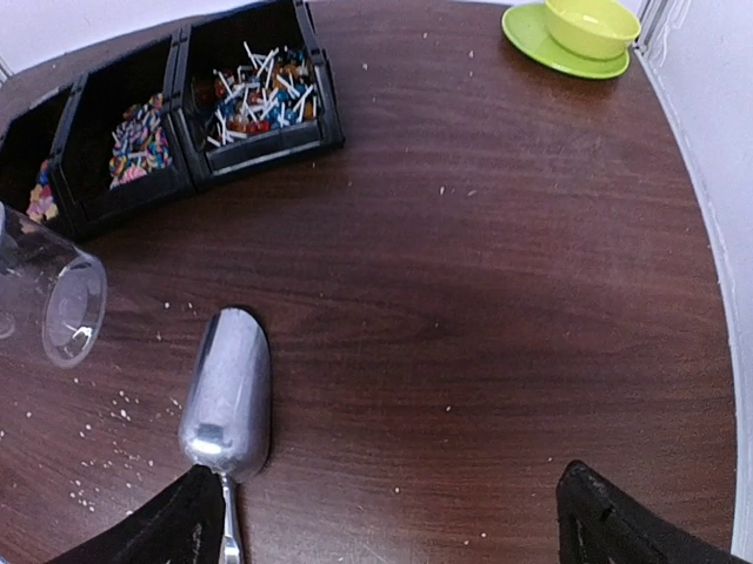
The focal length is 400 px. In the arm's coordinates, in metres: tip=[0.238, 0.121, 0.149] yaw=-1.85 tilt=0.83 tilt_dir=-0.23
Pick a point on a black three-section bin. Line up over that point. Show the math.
Black three-section bin: pixel (68, 126)
Going straight down, the gripper lands at: (404, 464)
Error right in the image ≈ -0.281 m
Error up in the image ≈ 0.247 m
Image right, in the arm's axes = (cos(yaw), sin(yaw)) = (cos(-1.85), sin(-1.85)) = (-0.276, -0.961)
Image up, in the arm's axes = (-sin(yaw), cos(yaw)) = (0.961, -0.276)
Move = error right · image right + error up · image up = -0.281 · (-0.276, -0.961) + 0.247 · (0.961, -0.276) = (0.315, 0.202) m
New position = tip + move = (0.238, 0.121) + (0.315, 0.202) = (0.553, 0.323) m
Length of the move = √(0.315² + 0.202²) = 0.374 m
Lined up before the move (within 0.02 m)? 0.374 ≥ 0.02, so no
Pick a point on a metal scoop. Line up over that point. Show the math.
Metal scoop: pixel (224, 434)
Going straight down, the gripper lands at: (404, 464)
Error right in the image ≈ -0.102 m
Error up in the image ≈ 0.015 m
Image right, in the arm's axes = (cos(yaw), sin(yaw)) = (cos(-1.85), sin(-1.85)) = (-0.276, -0.961)
Image up, in the arm's axes = (-sin(yaw), cos(yaw)) = (0.961, -0.276)
Move = error right · image right + error up · image up = -0.102 · (-0.276, -0.961) + 0.015 · (0.961, -0.276) = (0.043, 0.094) m
New position = tip + move = (0.238, 0.121) + (0.043, 0.094) = (0.281, 0.215) m
Length of the move = √(0.043² + 0.094²) = 0.103 m
Lined up before the move (within 0.02 m)? 0.103 ≥ 0.02, so no
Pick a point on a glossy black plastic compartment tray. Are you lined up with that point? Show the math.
Glossy black plastic compartment tray: pixel (273, 24)
Going straight down, the gripper lands at: (404, 464)
Error right in the image ≈ -0.109 m
Error up in the image ≈ 0.376 m
Image right, in the arm's axes = (cos(yaw), sin(yaw)) = (cos(-1.85), sin(-1.85)) = (-0.276, -0.961)
Image up, in the arm's axes = (-sin(yaw), cos(yaw)) = (0.961, -0.276)
Move = error right · image right + error up · image up = -0.109 · (-0.276, -0.961) + 0.376 · (0.961, -0.276) = (0.391, 0.001) m
New position = tip + move = (0.238, 0.121) + (0.391, 0.001) = (0.629, 0.122) m
Length of the move = √(0.391² + 0.001²) = 0.391 m
Lined up (within 0.02 m)? 0.391 ≥ 0.02, so no
